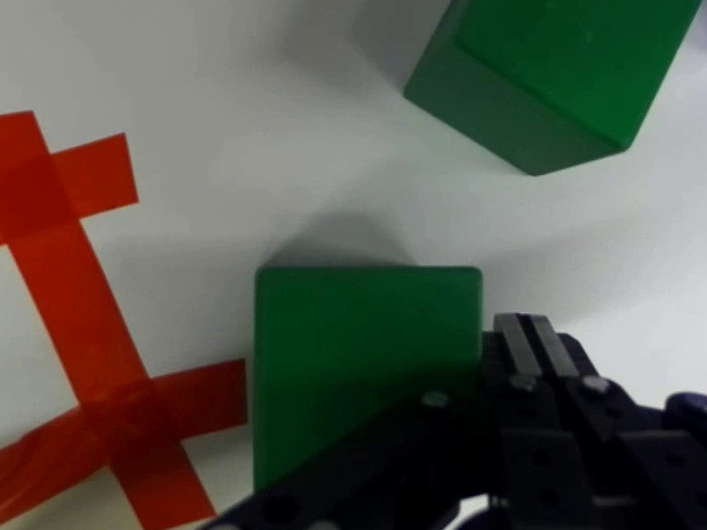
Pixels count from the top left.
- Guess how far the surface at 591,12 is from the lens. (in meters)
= 0.138
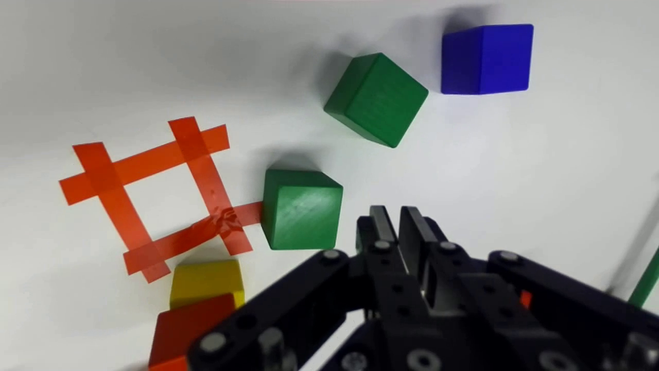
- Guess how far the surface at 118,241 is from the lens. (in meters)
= 0.263
